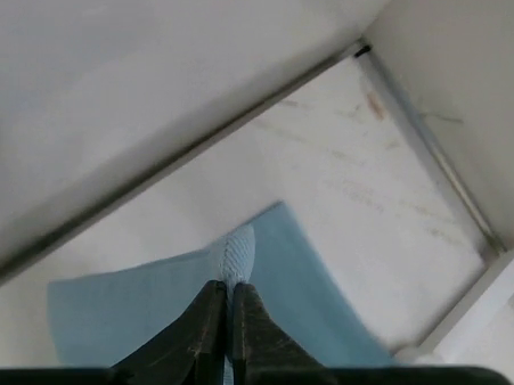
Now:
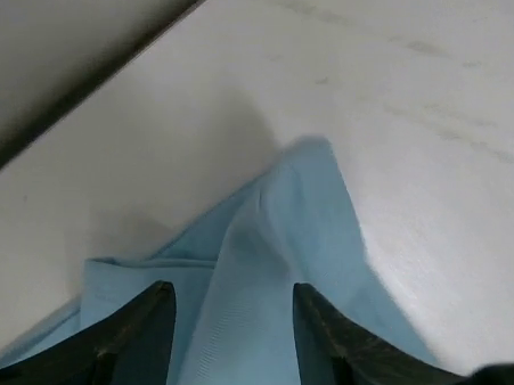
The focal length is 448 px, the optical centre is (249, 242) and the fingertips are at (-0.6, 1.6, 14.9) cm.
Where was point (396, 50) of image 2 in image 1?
[328, 155]
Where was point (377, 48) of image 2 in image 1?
[319, 153]
